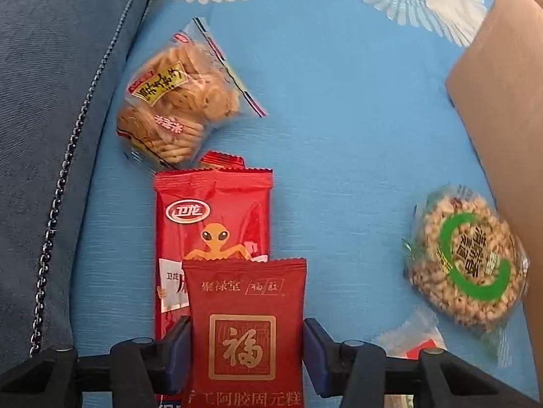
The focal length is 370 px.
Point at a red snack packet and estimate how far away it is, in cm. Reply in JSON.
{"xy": [211, 214], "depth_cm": 18.9}
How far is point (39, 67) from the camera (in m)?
0.135
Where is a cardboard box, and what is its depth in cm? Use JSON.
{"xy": [536, 149], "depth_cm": 18.6}
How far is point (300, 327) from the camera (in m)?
0.139
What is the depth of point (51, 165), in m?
0.162
